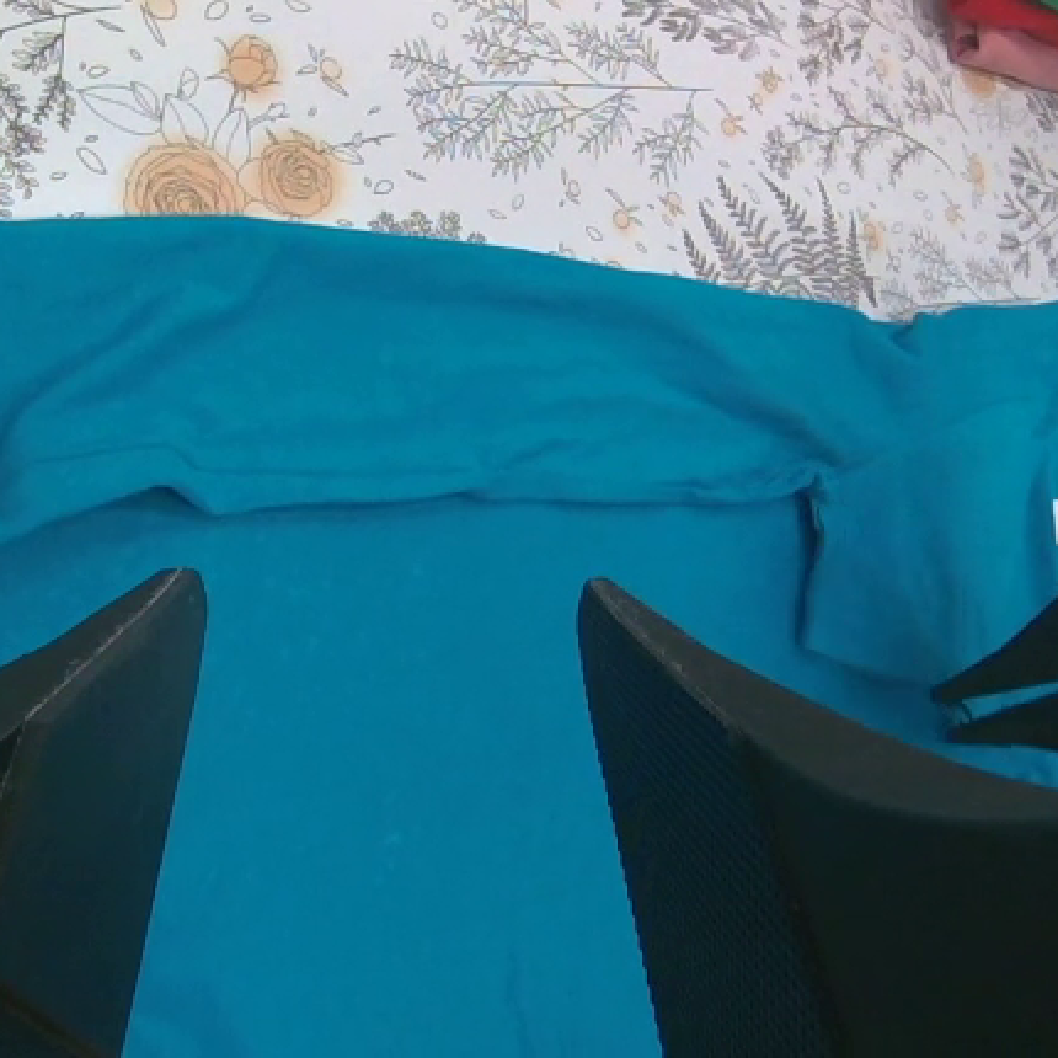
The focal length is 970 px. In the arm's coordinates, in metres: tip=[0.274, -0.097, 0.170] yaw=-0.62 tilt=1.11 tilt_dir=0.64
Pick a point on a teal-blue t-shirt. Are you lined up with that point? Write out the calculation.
Teal-blue t-shirt: pixel (397, 441)
Where the gripper would land if lowered straight down: (112, 602)
Error right in the image ≈ 0.091 m
Error up in the image ≈ 0.055 m
Image right, in the arm's axes = (cos(yaw), sin(yaw)) = (cos(-0.62), sin(-0.62)) = (0.814, -0.581)
Image up, in the arm's axes = (-sin(yaw), cos(yaw)) = (0.581, 0.814)
Move = error right · image right + error up · image up = 0.091 · (0.814, -0.581) + 0.055 · (0.581, 0.814) = (0.106, -0.008) m
New position = tip + move = (0.274, -0.097) + (0.106, -0.008) = (0.380, -0.105) m
Length of the move = √(0.106² + (-0.008)²) = 0.106 m
Lined up (within 0.02 m)? 0.106 ≥ 0.02, so no
